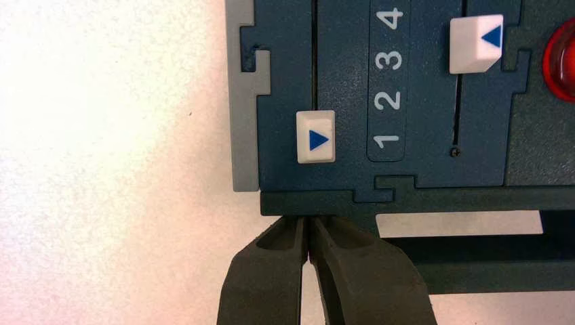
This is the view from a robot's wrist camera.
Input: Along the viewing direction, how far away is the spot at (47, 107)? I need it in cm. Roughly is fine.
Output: 19
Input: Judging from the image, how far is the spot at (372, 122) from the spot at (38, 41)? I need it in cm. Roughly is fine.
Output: 21
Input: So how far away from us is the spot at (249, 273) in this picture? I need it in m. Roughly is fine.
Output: 0.08
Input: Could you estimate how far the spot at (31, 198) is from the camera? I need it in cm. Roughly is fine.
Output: 20
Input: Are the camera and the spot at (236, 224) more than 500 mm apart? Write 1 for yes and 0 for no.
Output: 0
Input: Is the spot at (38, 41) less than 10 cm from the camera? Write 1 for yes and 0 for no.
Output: 0
